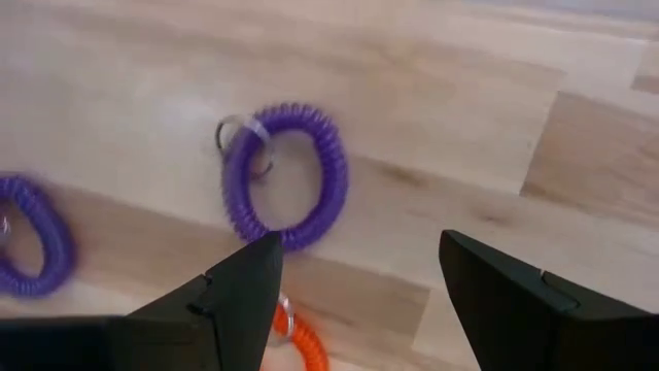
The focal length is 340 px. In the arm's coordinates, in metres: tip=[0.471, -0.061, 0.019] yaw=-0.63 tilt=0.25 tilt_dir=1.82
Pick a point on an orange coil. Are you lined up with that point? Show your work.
Orange coil: pixel (305, 339)
Where the gripper would land: (373, 220)
Offset right in the image ≈ -0.027 m
Offset up in the image ≈ -0.053 m
Image right, in the arm's axes = (cos(yaw), sin(yaw)) = (cos(-0.63), sin(-0.63)) = (0.808, -0.589)
Image up, in the arm's axes = (-sin(yaw), cos(yaw)) = (0.589, 0.808)
Move = offset right · image right + offset up · image up = -0.027 · (0.808, -0.589) + (-0.053) · (0.589, 0.808) = (-0.053, -0.027) m
New position = tip + move = (0.471, -0.061) + (-0.053, -0.027) = (0.418, -0.088) m
Distance to move = √((-0.053)² + (-0.027)²) = 0.059 m
Lined up (within 0.02 m)? 0.059 ≥ 0.02, so no
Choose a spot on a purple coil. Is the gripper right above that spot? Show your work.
Purple coil: pixel (284, 117)
Where the gripper would land: (373, 220)
Offset right in the image ≈ -0.034 m
Offset up in the image ≈ 0.040 m
Image right, in the arm's axes = (cos(yaw), sin(yaw)) = (cos(-0.63), sin(-0.63)) = (0.808, -0.589)
Image up, in the arm's axes = (-sin(yaw), cos(yaw)) = (0.589, 0.808)
Move = offset right · image right + offset up · image up = -0.034 · (0.808, -0.589) + 0.040 · (0.589, 0.808) = (-0.004, 0.052) m
New position = tip + move = (0.471, -0.061) + (-0.004, 0.052) = (0.467, -0.009) m
Distance to move = √((-0.004)² + 0.052²) = 0.052 m
Lined up (within 0.02 m)? 0.052 ≥ 0.02, so no
